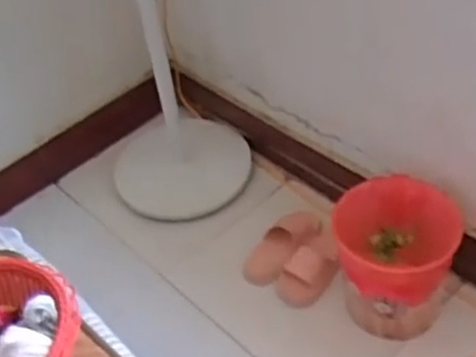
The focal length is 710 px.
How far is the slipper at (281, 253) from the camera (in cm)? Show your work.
Edge pixels: (310, 213), (247, 281)
Physical size parallel to the image plane ≈ 21.3 cm
Size in the image = sqrt((310 - 247)^2 + (281 - 213)^2) = 93 px
Distance from the camera = focal length * physical size / size in the image = 710 * 21.3 / 93 = 162.6 cm
